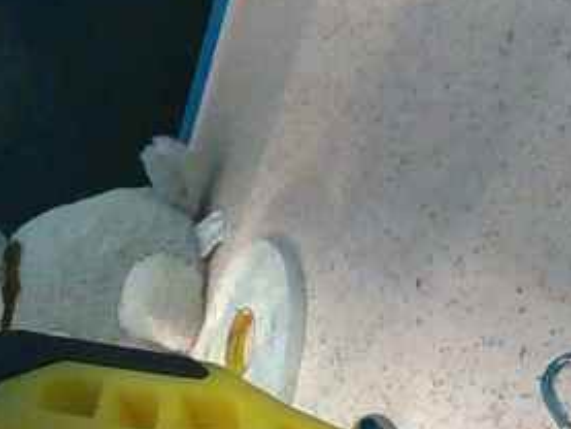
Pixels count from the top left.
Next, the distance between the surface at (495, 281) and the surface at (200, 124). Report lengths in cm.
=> 41.4 cm
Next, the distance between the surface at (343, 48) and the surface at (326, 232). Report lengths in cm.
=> 10.7 cm
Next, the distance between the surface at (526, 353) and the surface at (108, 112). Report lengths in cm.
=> 53.8 cm
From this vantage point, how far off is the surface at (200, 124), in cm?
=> 66.3 cm
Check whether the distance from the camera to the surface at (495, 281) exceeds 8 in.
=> Yes
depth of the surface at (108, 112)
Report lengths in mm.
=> 729 mm
